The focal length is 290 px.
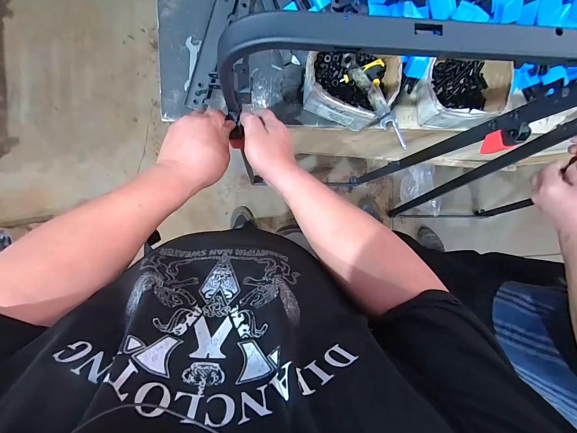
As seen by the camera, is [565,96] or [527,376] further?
[527,376]

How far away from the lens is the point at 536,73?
0.62 meters

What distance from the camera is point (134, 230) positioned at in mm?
331

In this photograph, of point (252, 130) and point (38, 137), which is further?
point (38, 137)

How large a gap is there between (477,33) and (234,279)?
1.126ft

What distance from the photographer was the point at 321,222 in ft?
1.24

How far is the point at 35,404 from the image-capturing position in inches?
6.60

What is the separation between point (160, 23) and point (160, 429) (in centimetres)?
63.4

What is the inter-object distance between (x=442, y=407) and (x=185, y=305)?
0.22 meters

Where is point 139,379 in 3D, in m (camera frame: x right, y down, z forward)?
(-0.098, 0.108, 0.192)

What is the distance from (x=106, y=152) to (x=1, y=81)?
47.9cm

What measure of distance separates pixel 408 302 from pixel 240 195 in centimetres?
112.5

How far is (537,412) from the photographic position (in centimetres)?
20.0

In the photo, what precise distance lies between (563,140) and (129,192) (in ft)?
2.87

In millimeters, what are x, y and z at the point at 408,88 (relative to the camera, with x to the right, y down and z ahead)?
(251, -268, 608)

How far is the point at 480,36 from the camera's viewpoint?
0.936 ft

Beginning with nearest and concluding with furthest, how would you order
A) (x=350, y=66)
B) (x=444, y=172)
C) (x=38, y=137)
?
1. (x=350, y=66)
2. (x=38, y=137)
3. (x=444, y=172)

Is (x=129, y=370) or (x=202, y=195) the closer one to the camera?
(x=129, y=370)

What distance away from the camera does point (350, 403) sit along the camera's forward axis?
7.18 inches

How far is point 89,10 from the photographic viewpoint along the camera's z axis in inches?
49.23

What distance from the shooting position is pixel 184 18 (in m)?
0.55

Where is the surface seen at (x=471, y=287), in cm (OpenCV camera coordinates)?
(48.7, 18.8, 77.2)

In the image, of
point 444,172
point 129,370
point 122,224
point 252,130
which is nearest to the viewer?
point 129,370
